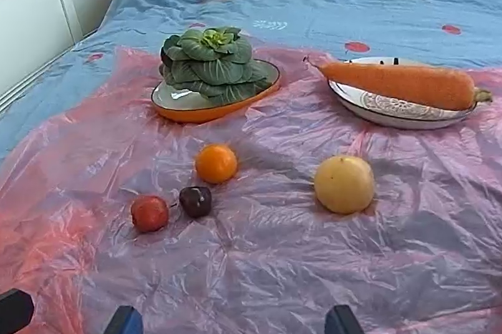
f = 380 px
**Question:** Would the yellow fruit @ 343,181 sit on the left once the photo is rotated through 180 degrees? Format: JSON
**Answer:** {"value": "yes"}

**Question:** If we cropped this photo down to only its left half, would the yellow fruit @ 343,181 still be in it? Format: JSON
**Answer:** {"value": "no"}

